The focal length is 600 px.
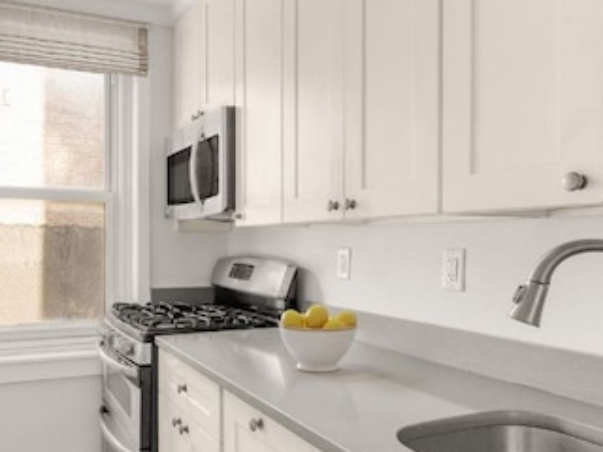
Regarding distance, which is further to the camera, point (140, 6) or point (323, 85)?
point (140, 6)

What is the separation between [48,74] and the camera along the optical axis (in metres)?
2.86

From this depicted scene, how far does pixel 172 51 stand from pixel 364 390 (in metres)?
2.19

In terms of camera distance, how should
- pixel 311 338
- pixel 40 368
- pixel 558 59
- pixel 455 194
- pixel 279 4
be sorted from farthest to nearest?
pixel 40 368 > pixel 279 4 > pixel 311 338 > pixel 455 194 > pixel 558 59

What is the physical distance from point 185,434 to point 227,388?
41 centimetres

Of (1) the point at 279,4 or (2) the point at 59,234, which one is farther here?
(2) the point at 59,234

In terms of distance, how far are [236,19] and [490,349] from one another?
4.85ft

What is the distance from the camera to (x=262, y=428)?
54.7 inches

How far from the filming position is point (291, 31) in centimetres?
186

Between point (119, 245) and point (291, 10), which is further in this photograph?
point (119, 245)

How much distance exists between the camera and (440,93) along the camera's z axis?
1307mm

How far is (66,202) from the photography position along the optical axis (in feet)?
9.49

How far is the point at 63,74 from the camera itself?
9.50 ft

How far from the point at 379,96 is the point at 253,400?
0.79 meters

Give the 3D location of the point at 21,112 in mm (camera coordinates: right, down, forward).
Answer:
(-1382, -561, 2805)

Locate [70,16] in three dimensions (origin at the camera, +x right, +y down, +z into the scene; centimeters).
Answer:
(-110, -99, 273)

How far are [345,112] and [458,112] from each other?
413 mm

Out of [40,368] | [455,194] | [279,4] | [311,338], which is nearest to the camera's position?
[455,194]

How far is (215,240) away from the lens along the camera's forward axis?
3106 millimetres

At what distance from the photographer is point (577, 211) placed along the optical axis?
1.32m

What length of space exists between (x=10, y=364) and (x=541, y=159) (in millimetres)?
2471

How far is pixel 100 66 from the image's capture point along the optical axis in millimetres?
2808

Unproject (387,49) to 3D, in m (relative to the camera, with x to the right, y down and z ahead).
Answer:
(0.20, -0.42, 1.46)
